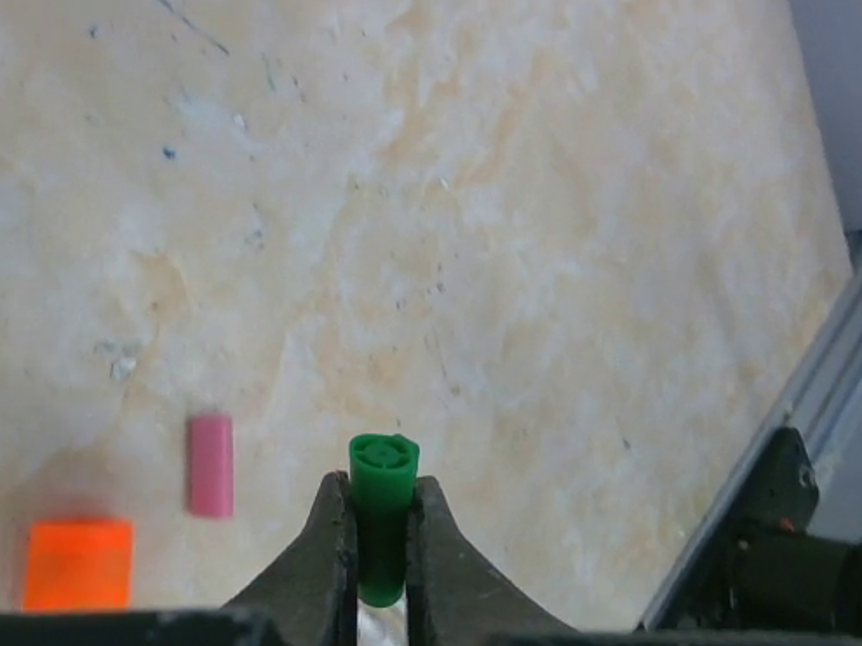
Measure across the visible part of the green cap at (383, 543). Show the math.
Actual size ≈ 3.3 cm
Edge pixels: (383, 436), (383, 606)
Apparent size = 606 - 436 = 170 px
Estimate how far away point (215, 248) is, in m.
0.21
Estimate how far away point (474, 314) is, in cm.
27.2
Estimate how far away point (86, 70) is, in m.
0.18
